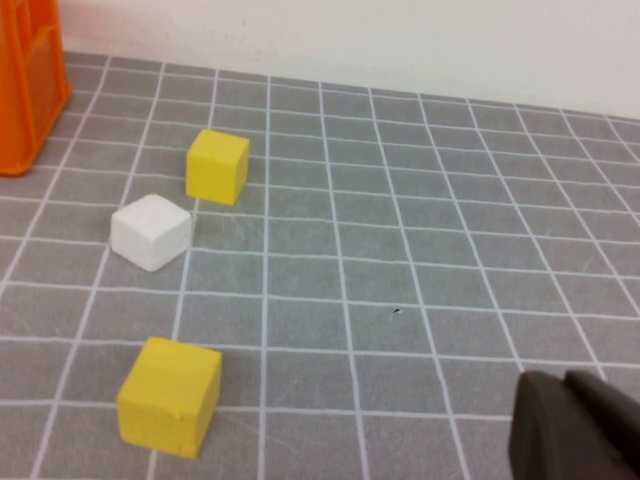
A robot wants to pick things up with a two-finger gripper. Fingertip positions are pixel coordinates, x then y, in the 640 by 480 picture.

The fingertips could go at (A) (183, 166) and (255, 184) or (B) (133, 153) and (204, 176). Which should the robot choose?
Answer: A

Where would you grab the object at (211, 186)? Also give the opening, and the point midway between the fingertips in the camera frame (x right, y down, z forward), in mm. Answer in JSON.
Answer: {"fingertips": [[179, 169], [257, 186]], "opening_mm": 58, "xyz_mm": [-73, -55, 444]}

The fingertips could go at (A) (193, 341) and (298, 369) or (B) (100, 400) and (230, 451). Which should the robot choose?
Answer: B

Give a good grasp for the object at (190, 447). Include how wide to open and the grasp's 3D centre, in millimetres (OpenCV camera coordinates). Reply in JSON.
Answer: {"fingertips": [[113, 396], [231, 423]], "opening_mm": 59, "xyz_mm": [-70, 75, 293]}

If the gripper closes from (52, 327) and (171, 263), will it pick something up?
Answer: No

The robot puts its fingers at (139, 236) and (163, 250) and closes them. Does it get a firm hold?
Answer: No

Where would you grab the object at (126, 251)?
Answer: [[101, 272], [202, 220]]

